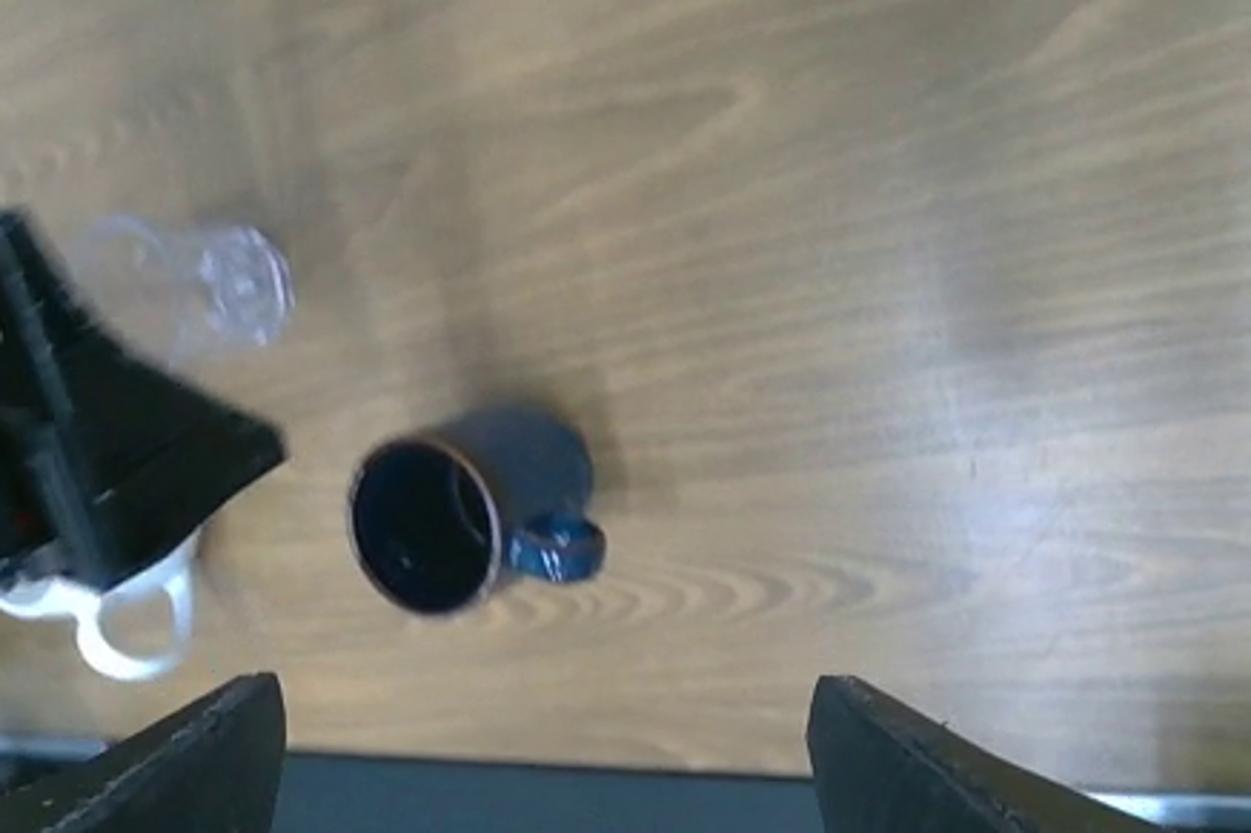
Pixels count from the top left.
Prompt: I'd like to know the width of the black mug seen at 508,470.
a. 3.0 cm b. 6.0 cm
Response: b

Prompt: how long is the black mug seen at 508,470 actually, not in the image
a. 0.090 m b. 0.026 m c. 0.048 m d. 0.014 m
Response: a

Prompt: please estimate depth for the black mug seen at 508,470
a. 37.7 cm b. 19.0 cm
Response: a

